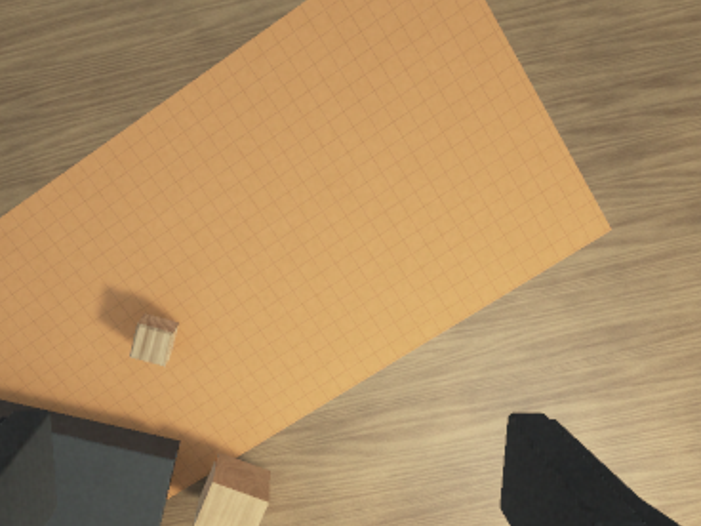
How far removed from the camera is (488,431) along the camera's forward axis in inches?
18.52

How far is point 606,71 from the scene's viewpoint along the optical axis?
0.424 metres

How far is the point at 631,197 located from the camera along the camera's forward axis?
443mm

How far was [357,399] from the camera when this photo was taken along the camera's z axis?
1.497ft

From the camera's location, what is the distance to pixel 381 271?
1.435ft

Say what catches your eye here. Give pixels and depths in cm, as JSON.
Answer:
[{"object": "cube", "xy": [153, 340], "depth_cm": 40.9}]

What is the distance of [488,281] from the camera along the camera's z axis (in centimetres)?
44.6

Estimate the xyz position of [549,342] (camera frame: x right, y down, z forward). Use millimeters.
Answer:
(132, 54, 460)

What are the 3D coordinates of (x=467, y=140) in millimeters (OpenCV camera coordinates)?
(72, -76, 424)

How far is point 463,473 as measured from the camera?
0.476 m

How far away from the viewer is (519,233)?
0.440 metres
